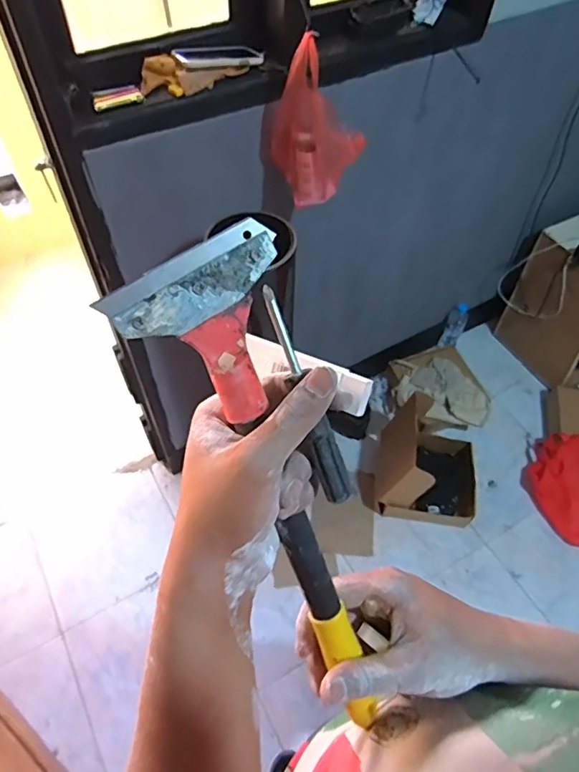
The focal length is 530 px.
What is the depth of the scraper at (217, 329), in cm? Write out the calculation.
Edges: (120, 289), (362, 656)
Physical size ≈ 27.5 cm
Apparent size = √((362 − 120)² + (656 − 289)²) = 440 px
Depth = focal length × physical size / apparent size = 530 × 27.5 / 440 = 33.1 cm
